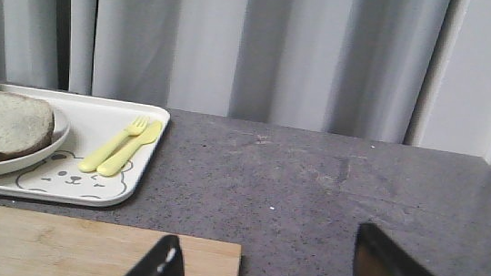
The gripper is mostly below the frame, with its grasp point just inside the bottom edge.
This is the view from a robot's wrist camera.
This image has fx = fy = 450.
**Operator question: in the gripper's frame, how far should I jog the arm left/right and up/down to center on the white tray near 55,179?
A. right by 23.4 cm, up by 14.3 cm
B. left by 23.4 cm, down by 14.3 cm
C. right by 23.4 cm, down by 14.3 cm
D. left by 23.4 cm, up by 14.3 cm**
B.

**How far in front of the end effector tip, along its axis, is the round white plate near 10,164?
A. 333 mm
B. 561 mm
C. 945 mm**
A.

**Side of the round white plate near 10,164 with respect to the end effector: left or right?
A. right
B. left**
B.

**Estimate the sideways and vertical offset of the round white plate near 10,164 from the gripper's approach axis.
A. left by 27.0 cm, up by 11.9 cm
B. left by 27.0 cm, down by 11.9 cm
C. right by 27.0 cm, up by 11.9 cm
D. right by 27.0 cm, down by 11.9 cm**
B.

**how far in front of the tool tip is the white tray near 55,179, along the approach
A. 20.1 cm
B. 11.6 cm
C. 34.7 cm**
C.

